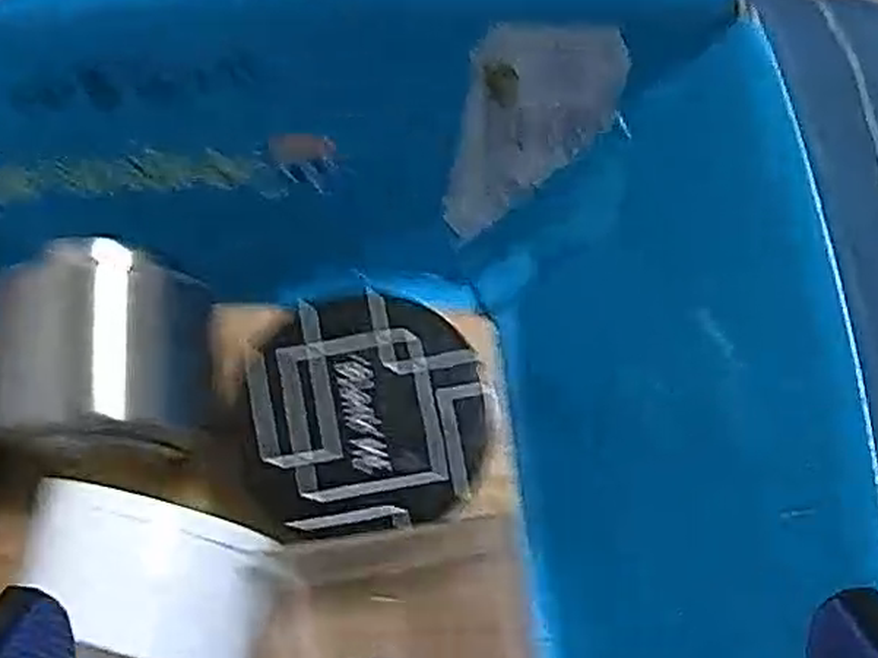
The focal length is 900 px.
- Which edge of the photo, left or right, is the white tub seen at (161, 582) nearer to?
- Left
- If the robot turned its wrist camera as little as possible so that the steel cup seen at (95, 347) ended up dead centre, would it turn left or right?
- Left
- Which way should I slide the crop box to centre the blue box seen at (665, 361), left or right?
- Right
